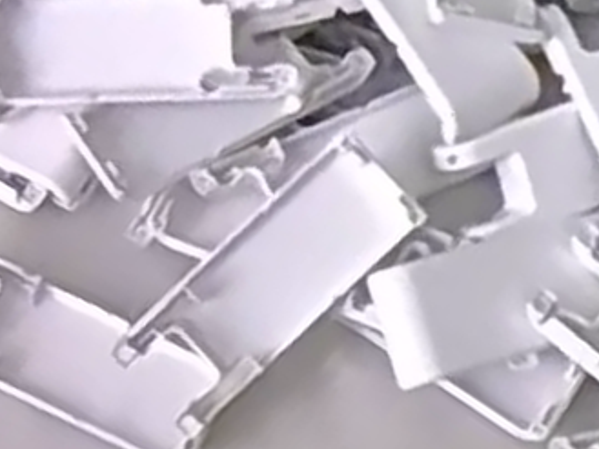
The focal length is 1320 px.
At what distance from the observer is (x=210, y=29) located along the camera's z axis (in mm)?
450

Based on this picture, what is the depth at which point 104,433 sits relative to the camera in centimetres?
43.7

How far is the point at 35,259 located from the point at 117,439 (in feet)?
0.22

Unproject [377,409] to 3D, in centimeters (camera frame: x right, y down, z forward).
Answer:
(2.5, 6.0, 43.2)

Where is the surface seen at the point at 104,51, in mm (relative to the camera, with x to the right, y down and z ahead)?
(-67, -59, 449)

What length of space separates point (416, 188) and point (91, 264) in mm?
114

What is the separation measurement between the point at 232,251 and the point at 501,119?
0.331 feet

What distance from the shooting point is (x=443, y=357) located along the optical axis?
425 mm

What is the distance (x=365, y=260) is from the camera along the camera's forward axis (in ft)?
1.42

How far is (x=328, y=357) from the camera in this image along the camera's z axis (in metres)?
0.44

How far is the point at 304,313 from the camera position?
43.2cm

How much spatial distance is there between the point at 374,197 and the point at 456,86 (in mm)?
48

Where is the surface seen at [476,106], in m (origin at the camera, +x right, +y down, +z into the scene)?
(0.059, -0.039, 0.444)

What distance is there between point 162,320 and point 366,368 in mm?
69

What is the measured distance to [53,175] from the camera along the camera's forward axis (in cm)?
45.5

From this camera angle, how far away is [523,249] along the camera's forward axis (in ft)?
1.46

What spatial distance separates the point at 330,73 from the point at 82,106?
86 millimetres

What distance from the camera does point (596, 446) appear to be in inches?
17.06
